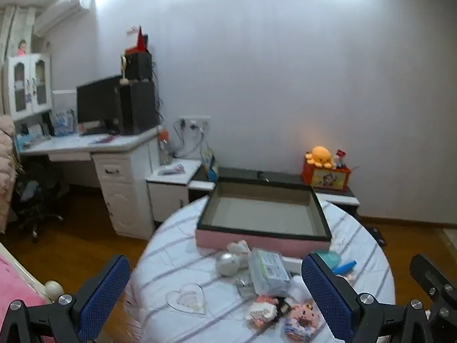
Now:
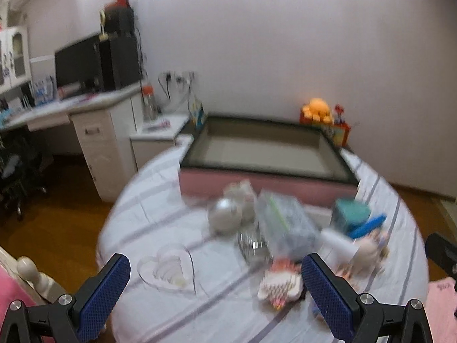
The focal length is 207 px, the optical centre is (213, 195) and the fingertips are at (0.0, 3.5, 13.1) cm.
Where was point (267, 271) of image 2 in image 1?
[254, 302]
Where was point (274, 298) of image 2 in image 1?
[256, 319]
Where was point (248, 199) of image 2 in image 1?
[244, 253]
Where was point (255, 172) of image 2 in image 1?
[251, 231]
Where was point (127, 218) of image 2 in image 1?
[156, 262]
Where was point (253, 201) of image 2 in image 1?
[247, 255]
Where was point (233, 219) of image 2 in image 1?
[233, 267]
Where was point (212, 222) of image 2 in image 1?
[218, 269]
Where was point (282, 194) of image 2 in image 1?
[267, 250]
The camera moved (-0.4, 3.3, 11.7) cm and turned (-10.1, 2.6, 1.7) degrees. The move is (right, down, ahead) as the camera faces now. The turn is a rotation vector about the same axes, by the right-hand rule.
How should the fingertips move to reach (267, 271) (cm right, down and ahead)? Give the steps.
Same point in image 1: (254, 302)
Lens distortion: too large to triangulate
Depth by eye ≈ 20.5 cm
Right of the camera ≈ 5.7 cm
Down from the camera ≈ 8.2 cm
From the fingertips = (right, down, depth) − fingertips = (5.7, 8.2, 20.5) − (0.0, 3.5, 13.1) = (5.7, 4.7, 7.4) cm
Between the fingers? no
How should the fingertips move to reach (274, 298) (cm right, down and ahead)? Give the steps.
Same point in image 1: (256, 319)
Lens distortion: significant, but it mostly cancels in the depth
With the camera's turn undone = (256, 319) rotated by (10.1, -2.6, -1.7) degrees = (246, 272)
Parallax in x = 246 − 274 = -28 px
Pixels from centre = 246 − 213 = 33 px
Depth = (focal length × move right − pixels from centre × move ahead) ÷ parallax = (207 × (-0.4) − 33 × 11.7) ÷ (-28) = (-82.8 − 386.1) ÷ (-28) = -468.9 ÷ (-28) = 16.7 cm
Right of the camera ≈ 5.6 cm
Down from the camera ≈ 9.4 cm
From the fingertips = (right, down, depth) − fingertips = (5.6, 9.4, 16.7) − (0.0, 3.5, 13.1) = (5.6, 5.9, 3.6) cm
Between the fingers? no
